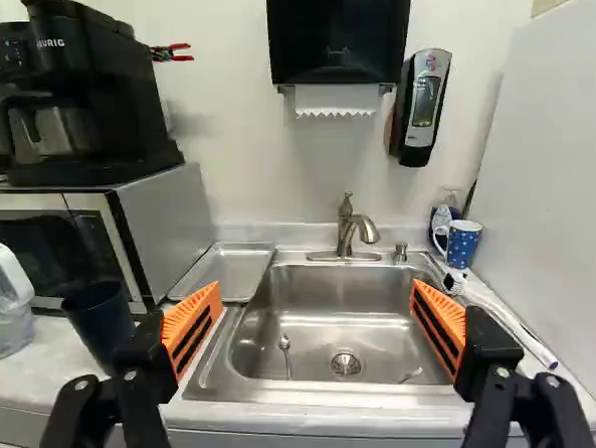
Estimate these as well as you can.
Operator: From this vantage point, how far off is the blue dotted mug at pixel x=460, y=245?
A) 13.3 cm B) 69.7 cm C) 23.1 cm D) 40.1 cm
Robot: B
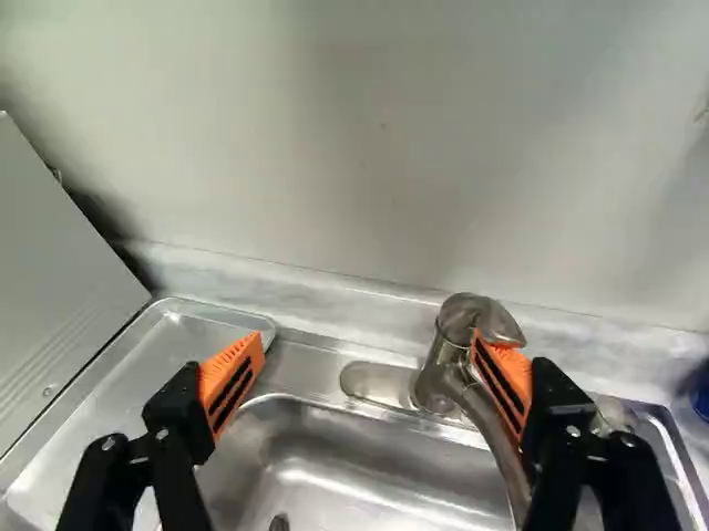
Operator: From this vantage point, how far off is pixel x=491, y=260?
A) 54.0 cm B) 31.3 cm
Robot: B
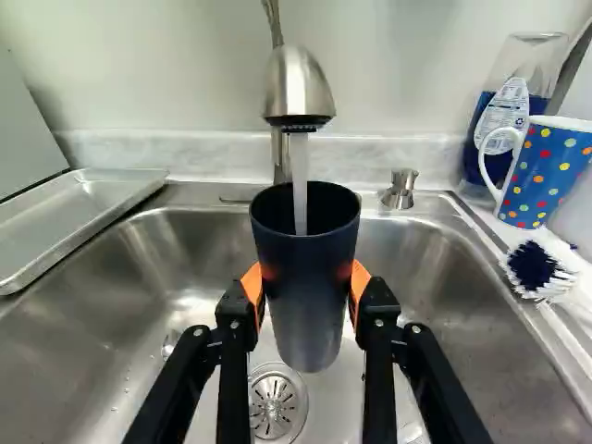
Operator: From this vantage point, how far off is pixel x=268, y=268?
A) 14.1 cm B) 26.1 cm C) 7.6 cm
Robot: A
